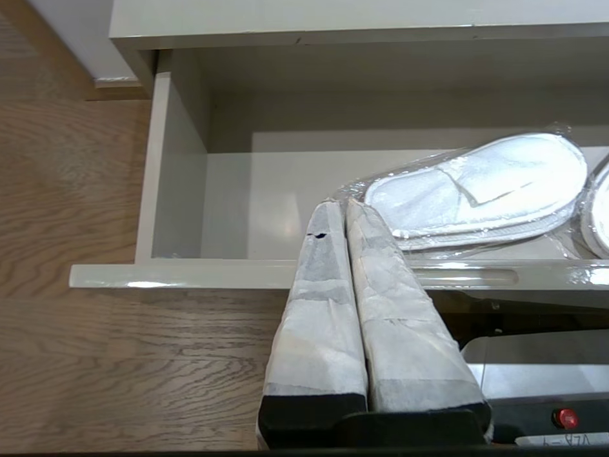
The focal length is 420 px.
What distance separates point (257, 170) from the camera (centimeters)? No need to be exact. Write numbers in words.
Answer:
fifty-eight centimetres
Please report the distance between the lens and point (156, 86). In centimeters, please. No need to be exact. Write numbers in words.
Answer:
forty-four centimetres
Please tell me the depth of point (49, 112) as seen from the camera. In centimeters, please. No need to be exact. Write numbers in words.
Answer:
one hundred nine centimetres
How far back from the lens is point (544, 359) (centimeters)? No need to be exact. Write numbers in words.
Answer:
sixty-two centimetres
point (277, 235) or point (181, 70) nearer to camera
Answer:
point (181, 70)
Is point (483, 279) less than 20 centimetres from the camera? True or false?
Answer:
false
